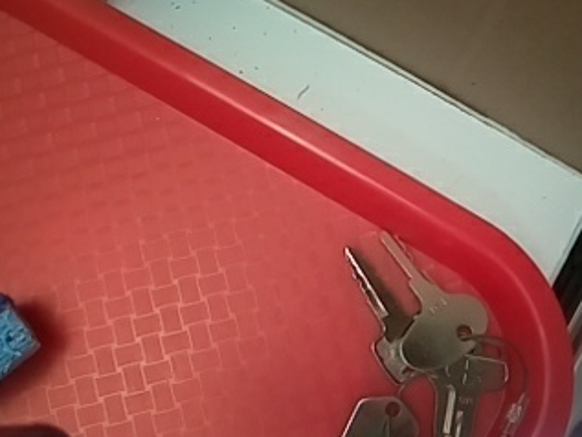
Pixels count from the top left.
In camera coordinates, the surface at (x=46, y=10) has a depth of 0.234 m.
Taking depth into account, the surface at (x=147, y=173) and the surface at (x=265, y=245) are 0.052 m apart.
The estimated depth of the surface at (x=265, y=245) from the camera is 0.220 m.
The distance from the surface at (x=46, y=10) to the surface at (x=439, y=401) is 0.205 m.
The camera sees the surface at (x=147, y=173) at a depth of 0.228 m.
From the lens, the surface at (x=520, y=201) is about 0.224 m away.
